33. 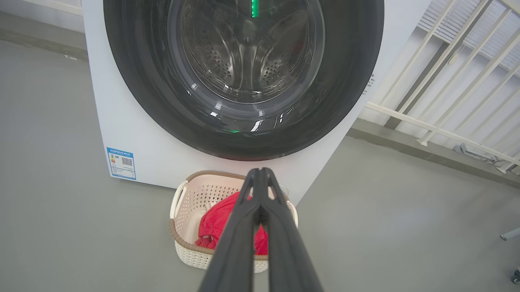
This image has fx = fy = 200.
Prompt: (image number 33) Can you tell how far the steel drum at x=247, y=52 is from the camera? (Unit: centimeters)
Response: 44.3

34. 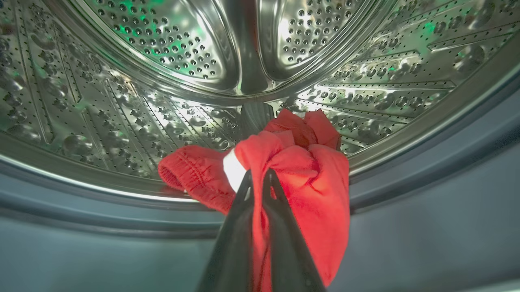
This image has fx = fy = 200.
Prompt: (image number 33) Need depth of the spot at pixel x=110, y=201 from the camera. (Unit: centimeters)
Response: 57.3

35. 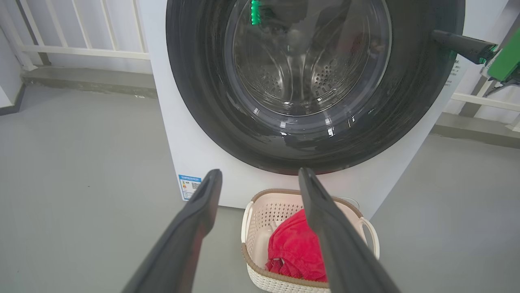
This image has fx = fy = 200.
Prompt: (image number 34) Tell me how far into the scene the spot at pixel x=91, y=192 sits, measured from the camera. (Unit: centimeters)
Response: 14.7

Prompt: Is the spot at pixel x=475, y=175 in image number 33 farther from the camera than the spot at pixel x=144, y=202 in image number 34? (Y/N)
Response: Y.

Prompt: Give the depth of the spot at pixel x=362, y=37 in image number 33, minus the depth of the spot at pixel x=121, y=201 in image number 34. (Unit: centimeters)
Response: 20.0

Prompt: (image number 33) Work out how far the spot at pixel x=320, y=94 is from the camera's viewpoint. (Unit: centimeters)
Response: 43.3

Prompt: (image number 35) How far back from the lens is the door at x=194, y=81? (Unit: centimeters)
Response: 39.1

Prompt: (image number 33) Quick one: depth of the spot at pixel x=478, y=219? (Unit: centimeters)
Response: 114.7

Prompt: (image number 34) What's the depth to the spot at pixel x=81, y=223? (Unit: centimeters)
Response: 13.6

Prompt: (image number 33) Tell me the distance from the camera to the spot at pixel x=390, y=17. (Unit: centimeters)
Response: 36.7

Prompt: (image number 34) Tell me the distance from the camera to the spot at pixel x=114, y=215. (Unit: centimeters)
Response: 14.6

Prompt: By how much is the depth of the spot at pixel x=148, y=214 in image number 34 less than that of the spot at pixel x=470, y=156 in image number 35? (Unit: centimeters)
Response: 95.3

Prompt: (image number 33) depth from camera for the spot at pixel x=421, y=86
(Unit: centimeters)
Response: 142.5

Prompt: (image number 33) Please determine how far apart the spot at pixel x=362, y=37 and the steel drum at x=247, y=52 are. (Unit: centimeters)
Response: 23.4

